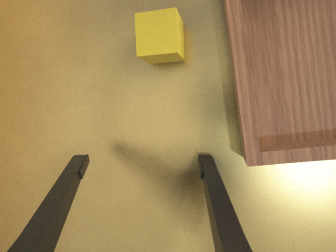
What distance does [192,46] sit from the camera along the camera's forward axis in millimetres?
138

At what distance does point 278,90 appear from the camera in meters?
0.126

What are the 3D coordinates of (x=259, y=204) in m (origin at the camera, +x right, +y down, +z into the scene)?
(0.055, 0.047, 0.136)

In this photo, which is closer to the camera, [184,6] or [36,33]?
[184,6]

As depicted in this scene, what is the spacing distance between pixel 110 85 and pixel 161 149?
2.12 inches

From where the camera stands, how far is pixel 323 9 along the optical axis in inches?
4.64

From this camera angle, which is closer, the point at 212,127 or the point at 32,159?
the point at 212,127

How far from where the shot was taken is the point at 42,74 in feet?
0.537

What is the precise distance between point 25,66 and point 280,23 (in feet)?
0.559

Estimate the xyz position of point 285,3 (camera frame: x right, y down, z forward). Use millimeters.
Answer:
(62, -65, 122)

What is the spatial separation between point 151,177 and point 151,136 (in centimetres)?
2.7

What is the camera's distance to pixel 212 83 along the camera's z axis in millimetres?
137

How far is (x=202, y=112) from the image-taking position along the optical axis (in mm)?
139

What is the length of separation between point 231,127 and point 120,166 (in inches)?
3.04

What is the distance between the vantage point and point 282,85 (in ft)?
0.411

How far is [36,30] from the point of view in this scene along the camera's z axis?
0.531 ft

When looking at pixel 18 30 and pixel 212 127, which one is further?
pixel 18 30

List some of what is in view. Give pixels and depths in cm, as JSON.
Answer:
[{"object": "tray", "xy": [284, 78], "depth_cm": 12.5}, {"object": "cube", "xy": [159, 36], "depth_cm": 11.9}]
